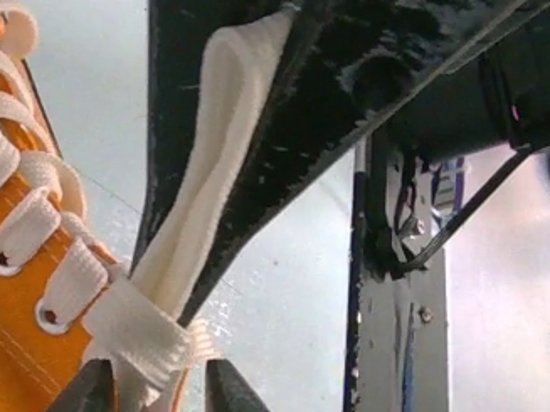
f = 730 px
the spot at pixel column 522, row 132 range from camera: 0.46 m
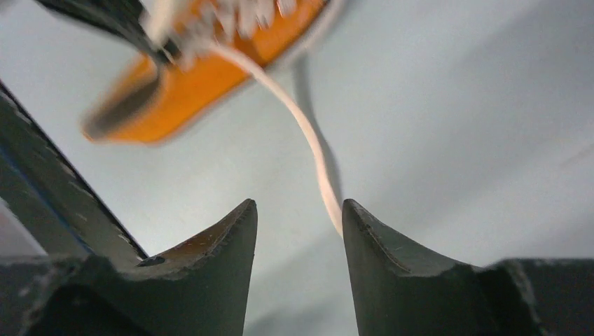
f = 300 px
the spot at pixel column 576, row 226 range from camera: 0.23 m
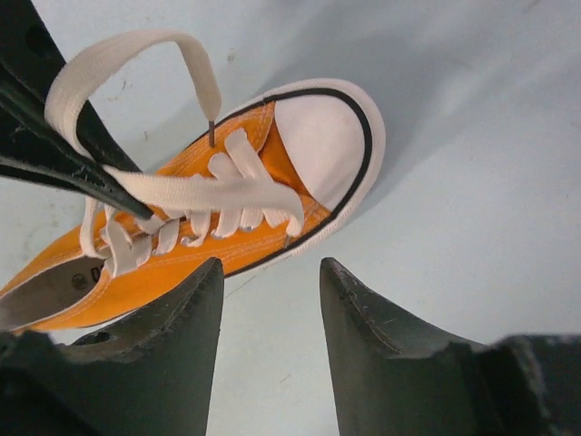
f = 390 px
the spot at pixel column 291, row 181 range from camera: 0.20 m
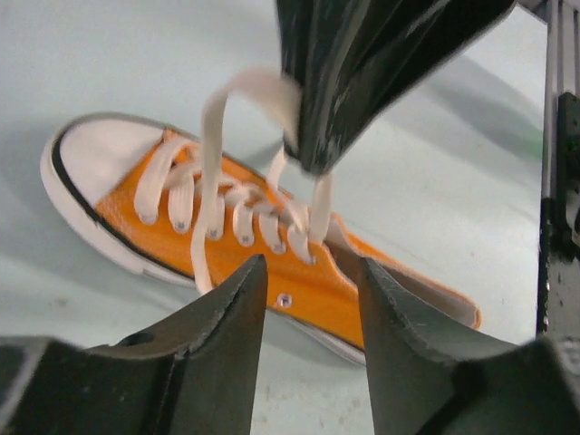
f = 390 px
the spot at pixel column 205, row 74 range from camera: 0.30 m
